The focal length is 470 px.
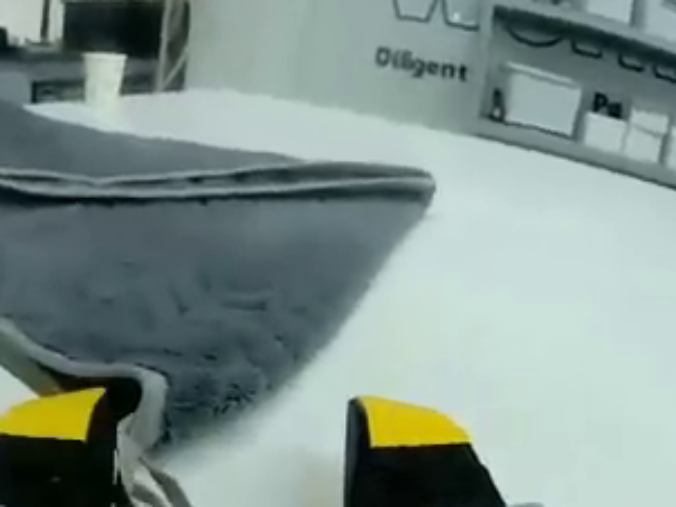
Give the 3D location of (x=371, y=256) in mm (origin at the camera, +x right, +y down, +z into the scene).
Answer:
(19, 2, 268)

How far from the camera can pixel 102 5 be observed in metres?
3.095

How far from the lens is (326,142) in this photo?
0.622 metres

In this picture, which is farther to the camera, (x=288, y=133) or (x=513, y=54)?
(x=513, y=54)

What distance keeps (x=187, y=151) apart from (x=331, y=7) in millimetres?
2505

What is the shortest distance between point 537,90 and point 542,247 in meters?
2.004

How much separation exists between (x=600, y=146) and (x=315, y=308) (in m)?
2.371

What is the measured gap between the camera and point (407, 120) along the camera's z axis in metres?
2.641

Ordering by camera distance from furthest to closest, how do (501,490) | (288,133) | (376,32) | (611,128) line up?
1. (376,32)
2. (611,128)
3. (288,133)
4. (501,490)

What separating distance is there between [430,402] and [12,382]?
14.8cm

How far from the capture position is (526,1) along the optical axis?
1.734 meters

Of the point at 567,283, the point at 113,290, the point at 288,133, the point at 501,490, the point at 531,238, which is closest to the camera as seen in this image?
the point at 501,490

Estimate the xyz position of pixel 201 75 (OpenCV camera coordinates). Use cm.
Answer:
(-80.2, -107.6, 263.5)

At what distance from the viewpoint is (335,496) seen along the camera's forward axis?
0.126 metres

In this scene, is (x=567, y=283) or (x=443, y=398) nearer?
(x=443, y=398)

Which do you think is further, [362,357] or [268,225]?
[268,225]

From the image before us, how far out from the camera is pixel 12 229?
19.4 cm

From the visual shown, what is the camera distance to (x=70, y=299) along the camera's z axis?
15.8 cm

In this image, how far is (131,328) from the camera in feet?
0.501

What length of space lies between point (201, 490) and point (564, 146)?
2256mm

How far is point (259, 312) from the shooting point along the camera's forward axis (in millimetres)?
184

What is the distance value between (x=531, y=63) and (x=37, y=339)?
2720mm

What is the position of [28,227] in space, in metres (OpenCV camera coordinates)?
(-0.153, -0.009, 0.201)
